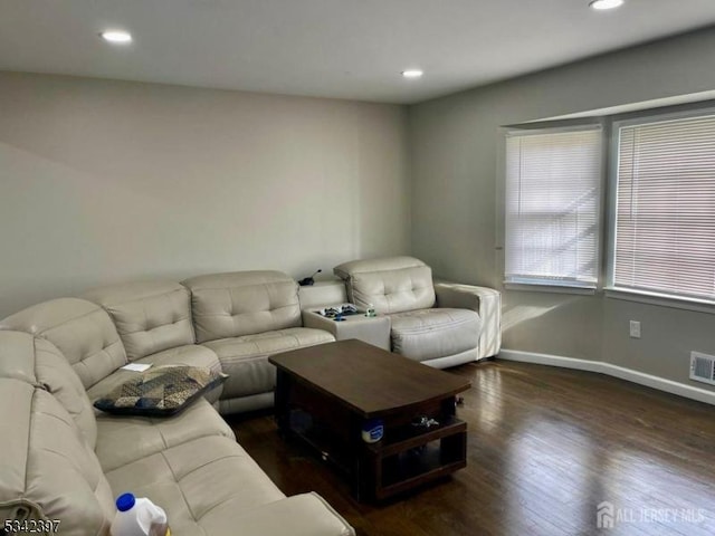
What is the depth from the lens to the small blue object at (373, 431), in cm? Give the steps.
Edges: (372, 418), (372, 444)
Physical size across the line of sight ≈ 11.7 cm
Size in the image = 444 - 418 = 26 px
Focal length ≈ 510 px
Depth = focal length · physical size / size in the image = 510 · 11.7 / 26 = 229.5 cm
